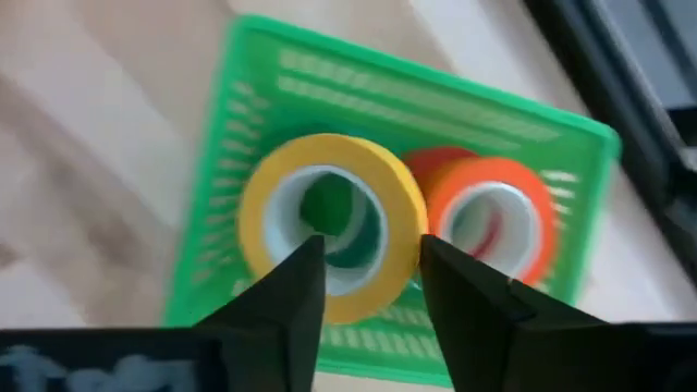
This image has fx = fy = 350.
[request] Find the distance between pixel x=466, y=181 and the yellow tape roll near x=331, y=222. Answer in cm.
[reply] 5.8 cm
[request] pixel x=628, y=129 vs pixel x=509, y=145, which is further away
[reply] pixel x=628, y=129
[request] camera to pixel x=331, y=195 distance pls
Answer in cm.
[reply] 15.2 cm
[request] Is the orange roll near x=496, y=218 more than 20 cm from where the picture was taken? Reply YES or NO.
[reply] NO
